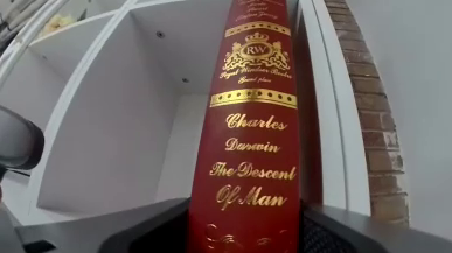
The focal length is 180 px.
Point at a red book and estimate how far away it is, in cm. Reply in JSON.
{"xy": [243, 213], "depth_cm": 6.8}
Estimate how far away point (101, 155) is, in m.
0.197
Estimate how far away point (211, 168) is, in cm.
7.8
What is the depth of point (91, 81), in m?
0.177
